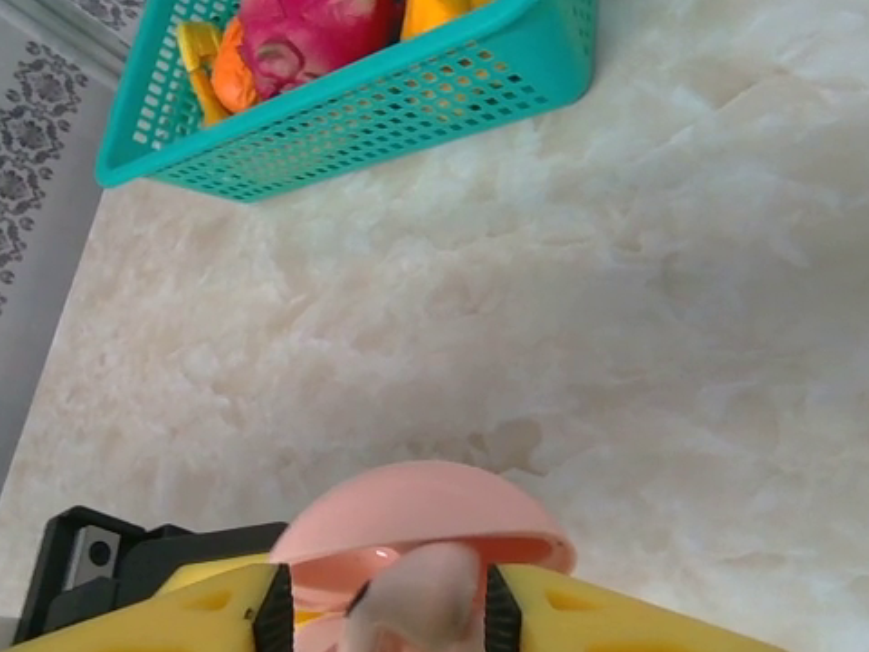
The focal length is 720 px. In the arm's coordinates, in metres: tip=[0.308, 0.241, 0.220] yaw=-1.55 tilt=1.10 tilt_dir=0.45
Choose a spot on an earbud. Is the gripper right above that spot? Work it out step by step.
Earbud: at (419, 598)
Spot straight below the gripper: (423, 604)
Offset right in the image ≈ -0.001 m
Offset up in the image ≈ 0.001 m
Image right, in the arm's axes = (cos(yaw), sin(yaw)) = (cos(-1.55), sin(-1.55)) = (0.021, -1.000)
Image up, in the arm's axes = (-sin(yaw), cos(yaw)) = (1.000, 0.021)
Move = offset right · image right + offset up · image up = -0.001 · (0.021, -1.000) + 0.001 · (1.000, 0.021) = (0.001, 0.001) m
Goal = tip + move = (0.308, 0.241) + (0.001, 0.001) = (0.309, 0.242) m
Length of the move = √(0.001² + 0.001²) = 0.001 m
Lined up (within 0.02 m)? 0.001 < 0.02, so yes
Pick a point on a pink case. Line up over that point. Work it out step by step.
Pink case: at (395, 508)
Spot straight below the gripper: (423, 604)
Offset right in the image ≈ -0.005 m
Offset up in the image ≈ 0.014 m
Image right, in the arm's axes = (cos(yaw), sin(yaw)) = (cos(-1.55), sin(-1.55)) = (0.021, -1.000)
Image up, in the arm's axes = (-sin(yaw), cos(yaw)) = (1.000, 0.021)
Move = offset right · image right + offset up · image up = -0.005 · (0.021, -1.000) + 0.014 · (1.000, 0.021) = (0.014, 0.005) m
Goal = tip + move = (0.308, 0.241) + (0.014, 0.005) = (0.322, 0.246) m
Length of the move = √(0.014² + 0.005²) = 0.015 m
Lined up before moving (within 0.02 m)? 0.015 < 0.02, so yes
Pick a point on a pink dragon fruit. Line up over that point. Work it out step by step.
Pink dragon fruit: at (319, 9)
Spot straight below the gripper: (423, 604)
Offset right in the image ≈ -0.146 m
Offset up in the image ≈ 0.354 m
Image right, in the arm's axes = (cos(yaw), sin(yaw)) = (cos(-1.55), sin(-1.55)) = (0.021, -1.000)
Image up, in the arm's axes = (-sin(yaw), cos(yaw)) = (1.000, 0.021)
Move = offset right · image right + offset up · image up = -0.146 · (0.021, -1.000) + 0.354 · (1.000, 0.021) = (0.351, 0.153) m
Goal = tip + move = (0.308, 0.241) + (0.351, 0.153) = (0.659, 0.394) m
Length of the move = √(0.351² + 0.153²) = 0.383 m
Lined up before moving (within 0.02 m)? 0.383 ≥ 0.02, so no
